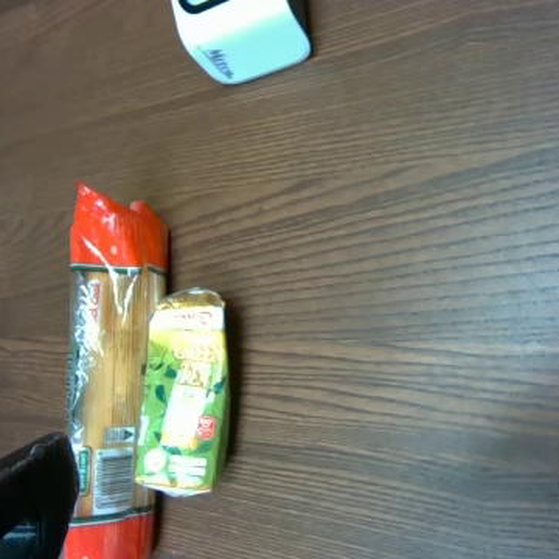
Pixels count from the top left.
In the image from the wrist camera, what shift lines the gripper up on the black barcode at (112, 483)? I need it in inches.

Go 5.7 inches to the left and 8.1 inches down.

